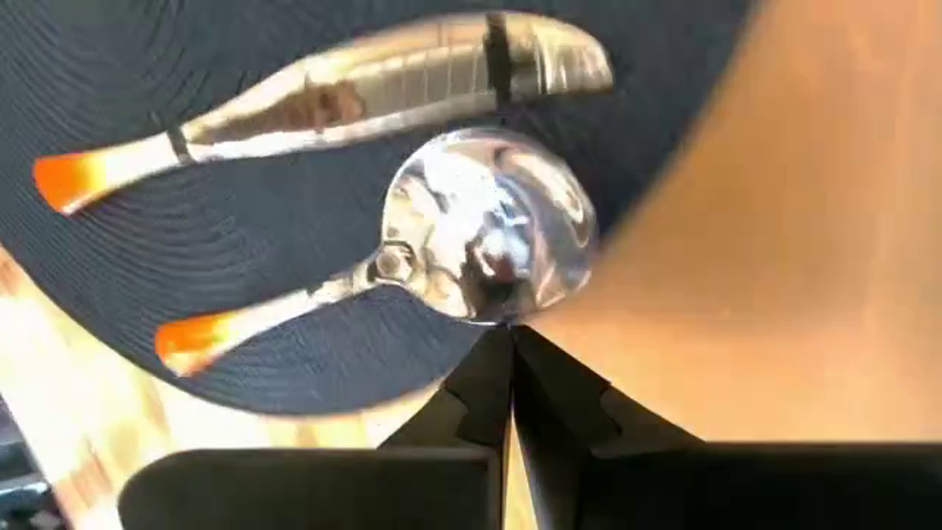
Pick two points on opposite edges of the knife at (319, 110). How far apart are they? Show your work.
Physical span ≈ 2.2 cm
Edges: (307, 57), (328, 147)
Span in the image = sqrt((328 - 307)^2 + (147 - 57)^2) = 92 px
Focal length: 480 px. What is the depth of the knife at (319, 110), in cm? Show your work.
Depth = focal length * physical span / span in the image = 480 * 2.2 / 92 = 11.5 cm
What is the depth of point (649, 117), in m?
0.093
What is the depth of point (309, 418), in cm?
17.7
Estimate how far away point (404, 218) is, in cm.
11.5
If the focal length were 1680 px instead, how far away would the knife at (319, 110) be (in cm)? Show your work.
Depth = focal length * physical span / span in the image = 1680 * 2.2 / 92 = 40.2 cm
